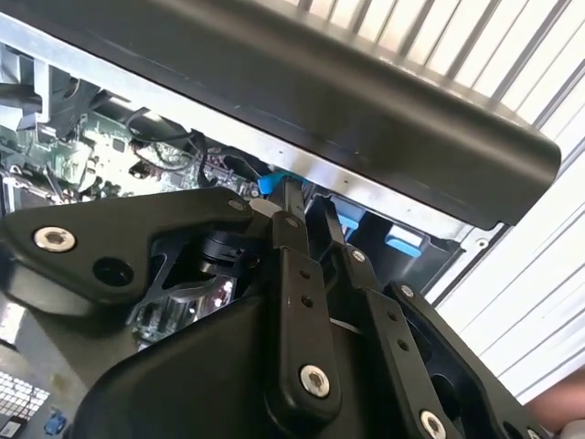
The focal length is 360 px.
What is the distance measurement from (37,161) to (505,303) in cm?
49.5

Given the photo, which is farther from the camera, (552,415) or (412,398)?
(552,415)

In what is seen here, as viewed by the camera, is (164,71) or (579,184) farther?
(579,184)

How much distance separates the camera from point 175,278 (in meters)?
0.11

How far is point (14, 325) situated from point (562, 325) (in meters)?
0.46

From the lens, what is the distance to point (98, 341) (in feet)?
0.22

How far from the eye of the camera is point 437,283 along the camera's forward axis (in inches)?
6.53

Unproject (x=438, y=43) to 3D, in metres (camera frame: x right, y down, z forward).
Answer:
(0.106, -0.125, 0.257)

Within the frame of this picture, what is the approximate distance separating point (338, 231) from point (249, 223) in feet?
0.14

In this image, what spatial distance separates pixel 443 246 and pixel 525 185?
1.74 inches

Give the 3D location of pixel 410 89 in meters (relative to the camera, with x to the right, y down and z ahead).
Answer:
(0.043, -0.046, 0.128)

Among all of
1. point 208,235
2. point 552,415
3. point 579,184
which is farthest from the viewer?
point 552,415

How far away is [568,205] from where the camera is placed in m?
0.30

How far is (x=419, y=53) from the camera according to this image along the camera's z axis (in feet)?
0.86

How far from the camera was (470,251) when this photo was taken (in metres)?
0.15

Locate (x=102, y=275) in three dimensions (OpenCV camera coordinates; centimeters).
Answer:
(-3.7, 1.1, 7.1)

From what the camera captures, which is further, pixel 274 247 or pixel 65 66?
pixel 65 66

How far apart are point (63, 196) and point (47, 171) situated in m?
0.03

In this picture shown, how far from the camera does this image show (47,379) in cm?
6.3

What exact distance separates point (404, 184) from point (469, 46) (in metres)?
0.18

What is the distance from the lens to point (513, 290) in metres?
0.36

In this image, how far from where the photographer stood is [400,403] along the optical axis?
0.07m

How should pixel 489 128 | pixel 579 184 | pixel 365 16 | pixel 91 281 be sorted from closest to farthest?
pixel 91 281 → pixel 489 128 → pixel 365 16 → pixel 579 184
